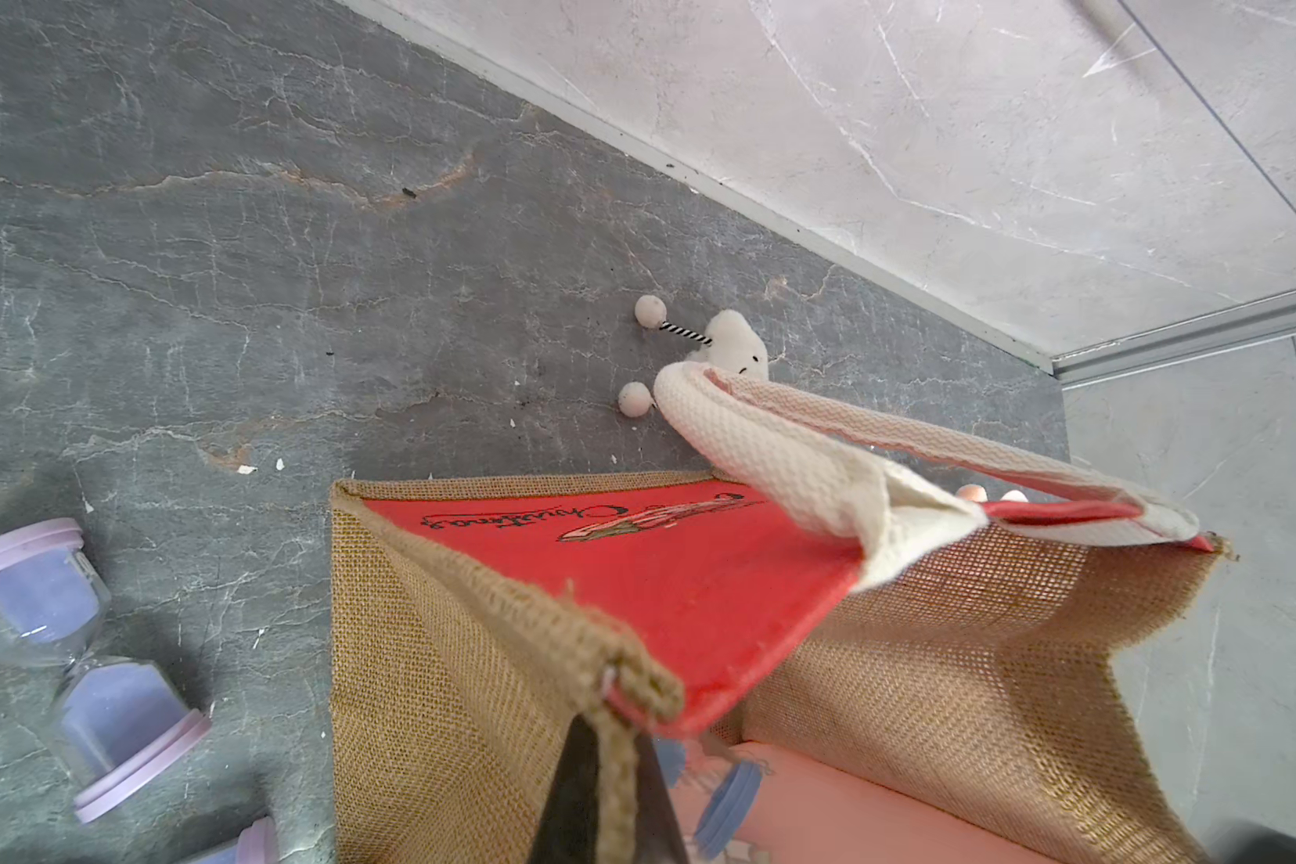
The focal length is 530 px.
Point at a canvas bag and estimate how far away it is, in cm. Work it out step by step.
Pixel: (946, 689)
Opposite edges: (332, 654), (1139, 639)
Span in pixels = √((1139 − 332)² + (654 − 639)²) = 807 px
Actual span ≈ 31.1 cm
Distance = focal length × actual span / span in pixels = 530 × 31.1 / 807 = 20.4 cm
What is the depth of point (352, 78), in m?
0.313
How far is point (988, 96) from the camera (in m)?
0.369
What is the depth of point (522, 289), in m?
0.341
